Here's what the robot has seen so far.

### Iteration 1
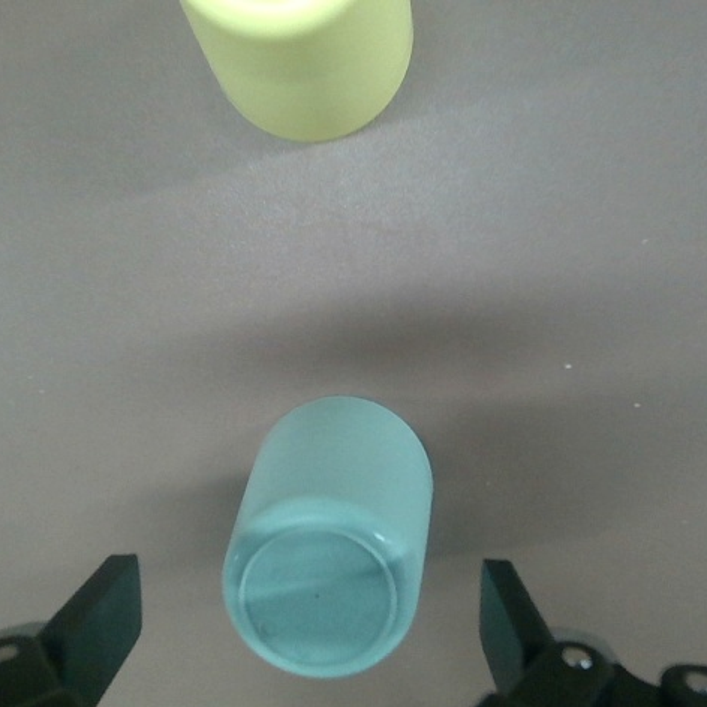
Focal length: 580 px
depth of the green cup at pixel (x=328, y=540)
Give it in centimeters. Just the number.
15.5
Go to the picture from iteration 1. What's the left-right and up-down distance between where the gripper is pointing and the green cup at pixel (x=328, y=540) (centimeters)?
right by 0.4, up by 1.3

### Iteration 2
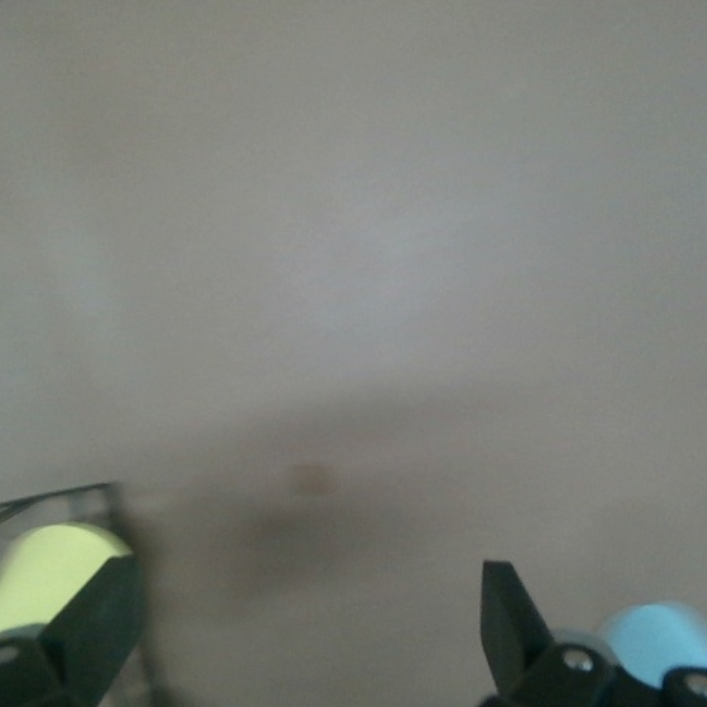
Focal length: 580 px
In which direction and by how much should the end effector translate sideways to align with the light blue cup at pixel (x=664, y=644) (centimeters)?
right by 22.8
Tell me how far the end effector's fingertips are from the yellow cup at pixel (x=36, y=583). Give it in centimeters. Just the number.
22.7
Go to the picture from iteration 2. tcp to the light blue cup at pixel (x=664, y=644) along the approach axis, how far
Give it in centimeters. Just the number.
21.5
